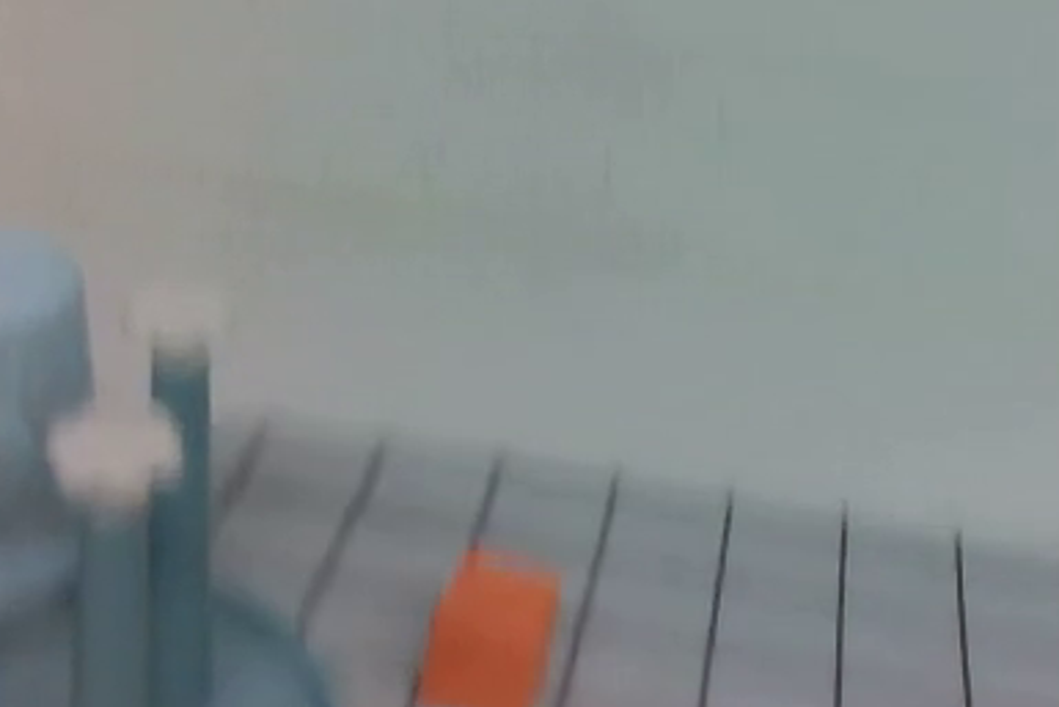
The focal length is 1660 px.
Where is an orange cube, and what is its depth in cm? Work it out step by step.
Pixel: (488, 647)
Edge pixels: (432, 620), (548, 654)
Span in pixels = sqrt((548 - 432)^2 + (654 - 620)^2) = 121 px
Actual span: about 4.0 cm
Depth = focal length * actual span / span in pixels = 1660 * 4.0 / 121 = 54.9 cm
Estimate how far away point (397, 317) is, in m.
0.665
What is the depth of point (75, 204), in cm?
65.1
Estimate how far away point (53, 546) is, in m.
0.490
